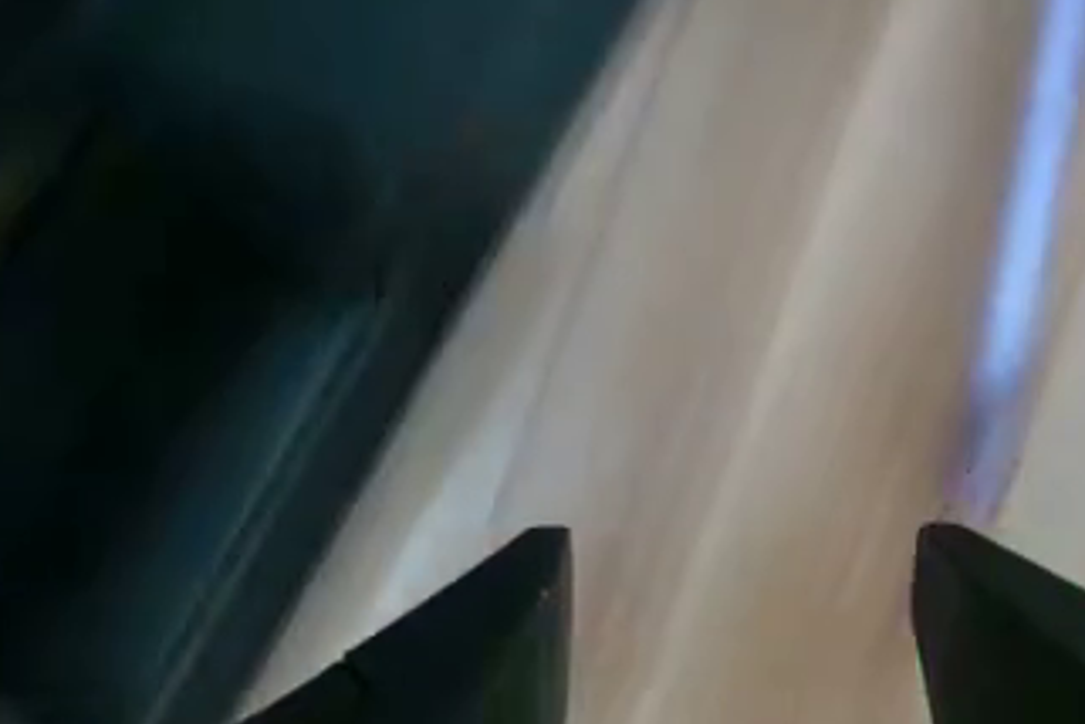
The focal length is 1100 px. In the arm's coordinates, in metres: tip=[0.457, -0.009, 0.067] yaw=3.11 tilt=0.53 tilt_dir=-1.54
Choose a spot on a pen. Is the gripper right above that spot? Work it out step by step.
Pen: at (1052, 109)
Spot straight below the gripper: (735, 584)
Offset right in the image ~ 0.053 m
Offset up in the image ~ 0.077 m
Image right, in the arm's axes = (cos(yaw), sin(yaw)) = (cos(3.11), sin(3.11)) = (-1.000, 0.032)
Image up, in the arm's axes = (-sin(yaw), cos(yaw)) = (-0.032, -1.000)
Move = offset right * image right + offset up * image up = 0.053 * (-1.000, 0.032) + 0.077 * (-0.032, -1.000) = (-0.055, -0.075) m
Target = tip + move = (0.457, -0.009) + (-0.055, -0.075) = (0.402, -0.084) m
Distance to move = sqrt((-0.055)**2 + (-0.075)**2) = 0.093 m
Lined up (within 0.02 m)? 0.093 >= 0.02, so no
